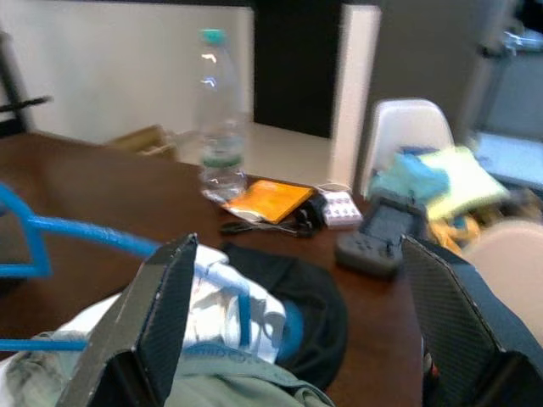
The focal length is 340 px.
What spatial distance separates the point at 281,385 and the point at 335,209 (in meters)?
0.34

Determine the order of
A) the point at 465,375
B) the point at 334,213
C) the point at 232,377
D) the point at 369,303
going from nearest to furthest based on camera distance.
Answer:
1. the point at 465,375
2. the point at 232,377
3. the point at 369,303
4. the point at 334,213

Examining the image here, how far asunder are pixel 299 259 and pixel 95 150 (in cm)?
62.2

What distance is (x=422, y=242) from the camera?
0.10 meters

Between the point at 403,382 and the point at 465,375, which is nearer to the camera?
the point at 465,375

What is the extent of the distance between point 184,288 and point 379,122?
1172 mm

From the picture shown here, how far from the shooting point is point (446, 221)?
3.213 ft

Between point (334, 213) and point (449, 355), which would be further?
point (334, 213)

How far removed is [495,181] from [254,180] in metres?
0.83

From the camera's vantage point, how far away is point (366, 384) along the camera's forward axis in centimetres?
31.6

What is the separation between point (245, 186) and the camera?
26.24 inches

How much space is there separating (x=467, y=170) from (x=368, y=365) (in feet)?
3.21

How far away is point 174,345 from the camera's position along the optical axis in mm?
85

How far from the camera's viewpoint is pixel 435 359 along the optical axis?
0.09 metres

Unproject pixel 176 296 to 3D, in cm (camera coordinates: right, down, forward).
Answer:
(-2.4, 2.6, 8.9)

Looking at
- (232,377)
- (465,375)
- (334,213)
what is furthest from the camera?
(334,213)

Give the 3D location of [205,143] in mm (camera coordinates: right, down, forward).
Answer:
(-109, -88, 571)

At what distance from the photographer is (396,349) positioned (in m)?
0.35

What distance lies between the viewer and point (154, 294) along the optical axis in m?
0.08

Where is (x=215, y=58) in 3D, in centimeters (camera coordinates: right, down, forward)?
(-8.5, -21.2, 52.5)

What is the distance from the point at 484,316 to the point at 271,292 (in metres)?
0.35

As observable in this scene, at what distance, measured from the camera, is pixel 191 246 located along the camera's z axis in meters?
0.10
